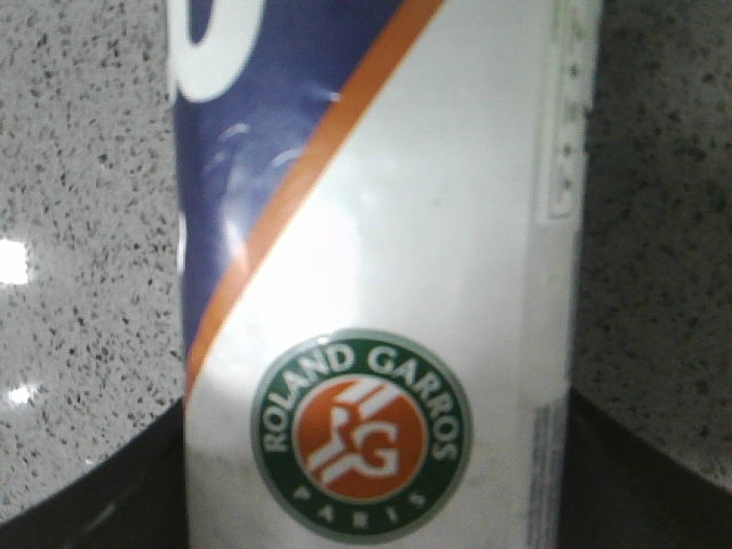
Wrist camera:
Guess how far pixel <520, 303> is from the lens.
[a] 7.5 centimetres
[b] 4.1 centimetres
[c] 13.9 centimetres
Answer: a
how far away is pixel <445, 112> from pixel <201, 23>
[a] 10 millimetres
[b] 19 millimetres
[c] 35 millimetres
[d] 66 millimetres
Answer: c
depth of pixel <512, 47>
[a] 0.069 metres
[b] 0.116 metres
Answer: a
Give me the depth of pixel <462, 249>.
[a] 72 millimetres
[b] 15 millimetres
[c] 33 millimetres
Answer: a
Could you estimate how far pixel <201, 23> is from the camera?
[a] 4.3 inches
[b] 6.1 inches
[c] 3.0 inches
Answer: c
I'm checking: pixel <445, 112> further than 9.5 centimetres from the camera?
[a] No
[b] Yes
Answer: a
